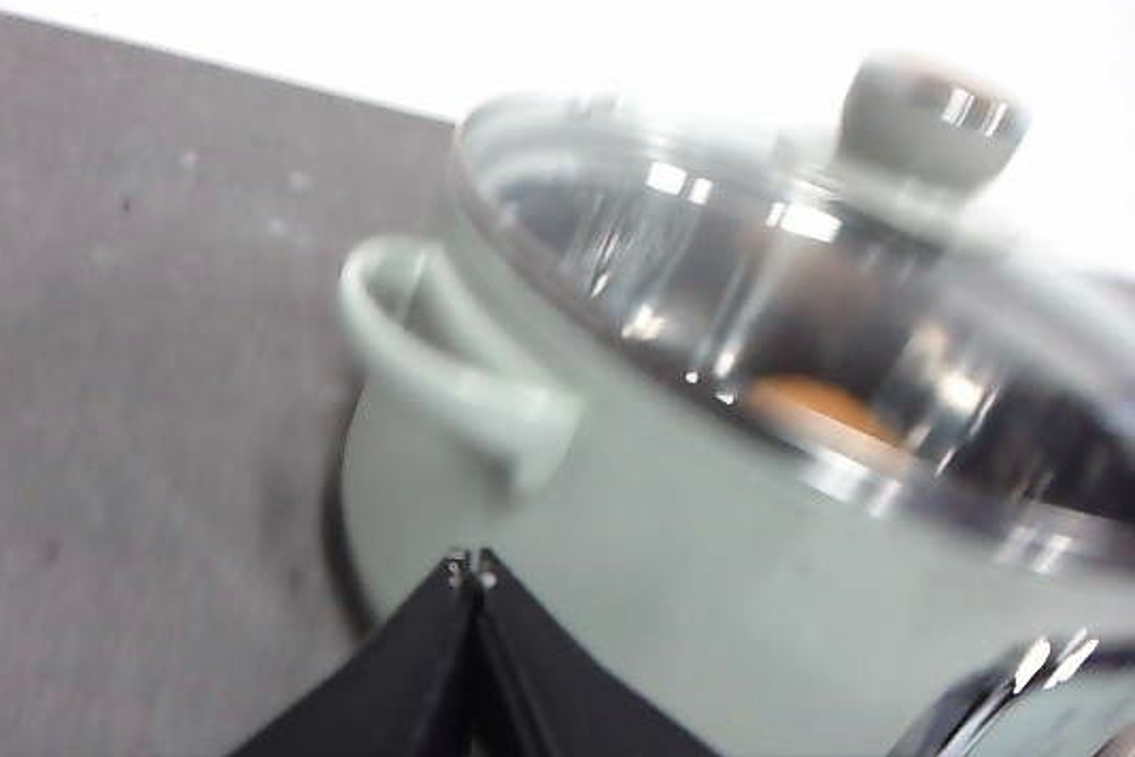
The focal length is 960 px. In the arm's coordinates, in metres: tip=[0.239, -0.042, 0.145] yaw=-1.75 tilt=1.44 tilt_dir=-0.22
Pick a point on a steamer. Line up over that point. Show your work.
Steamer: pixel (625, 515)
Going straight down, the gripper lands: below the image
Offset right in the image ≈ 0.043 m
Offset up in the image ≈ 0.077 m
Image right, in the arm's axes = (cos(yaw), sin(yaw)) = (cos(-1.75), sin(-1.75)) = (-0.178, -0.984)
Image up, in the arm's axes = (-sin(yaw), cos(yaw)) = (0.984, -0.178)
Move = offset right × image right + offset up × image up = 0.043 × (-0.178, -0.984) + 0.077 × (0.984, -0.178) = (0.068, -0.056) m
New position = tip + move = (0.239, -0.042) + (0.068, -0.056) = (0.307, -0.098) m
Length of the move = √(0.068² + (-0.056)²) = 0.088 m
Already lined up (within 0.02 m)? 0.088 ≥ 0.02, so no
